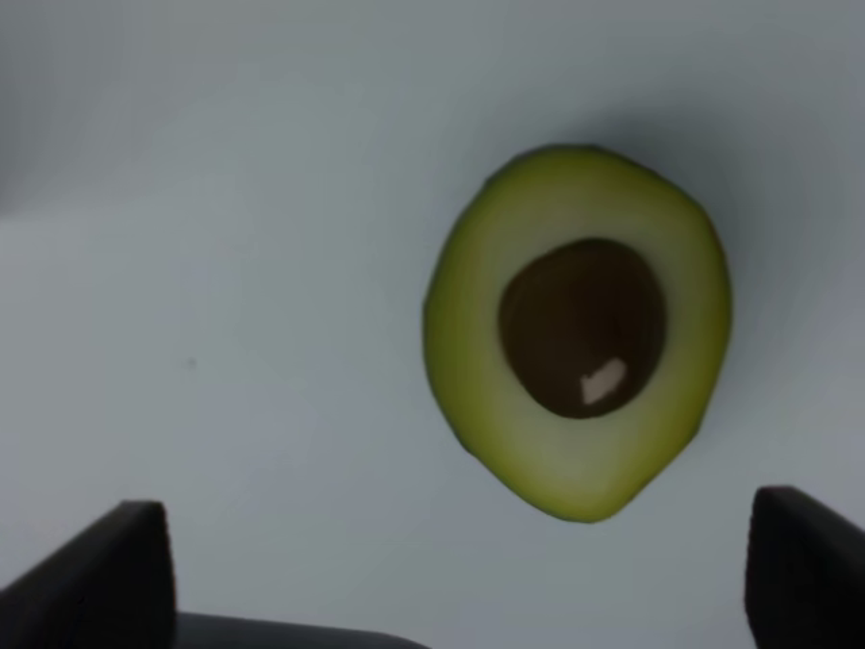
fingertip-to-avocado at (577, 311) distance	6.8 cm.
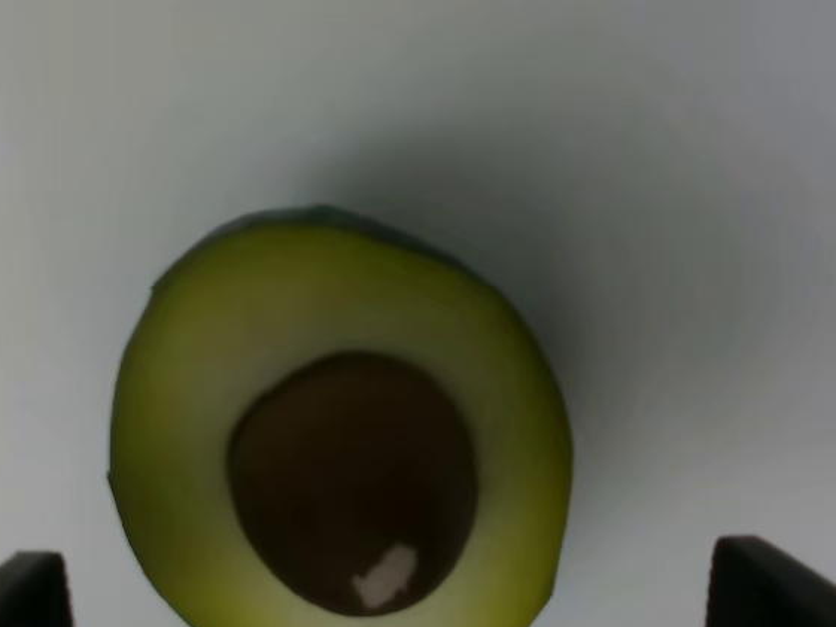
fingertip-to-avocado at (340, 435) distance	2.2 cm.
